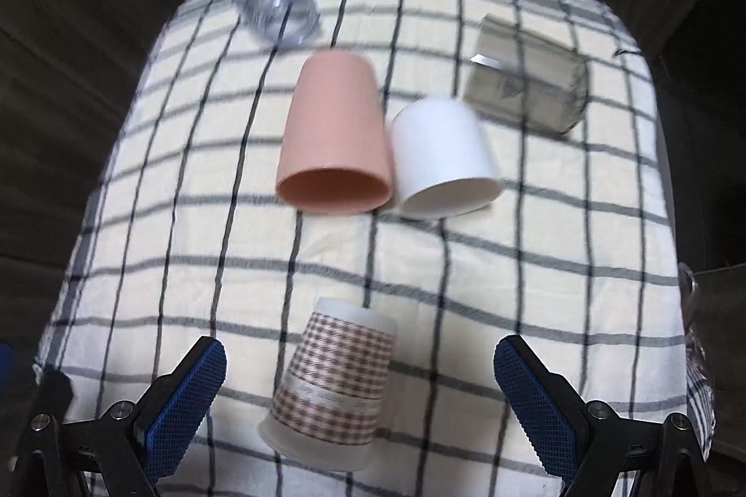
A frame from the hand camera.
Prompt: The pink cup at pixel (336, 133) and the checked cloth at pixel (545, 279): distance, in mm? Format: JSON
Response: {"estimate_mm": 172}

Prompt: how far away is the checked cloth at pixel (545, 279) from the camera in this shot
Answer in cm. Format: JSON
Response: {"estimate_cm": 21.1}

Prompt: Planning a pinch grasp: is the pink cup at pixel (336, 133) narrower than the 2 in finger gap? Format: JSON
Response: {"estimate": false}

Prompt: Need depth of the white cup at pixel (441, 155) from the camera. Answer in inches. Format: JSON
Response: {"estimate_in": 6.8}

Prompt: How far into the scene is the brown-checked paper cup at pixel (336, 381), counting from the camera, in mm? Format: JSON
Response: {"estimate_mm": 162}

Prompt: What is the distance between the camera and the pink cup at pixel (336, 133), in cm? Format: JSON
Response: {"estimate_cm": 17.9}

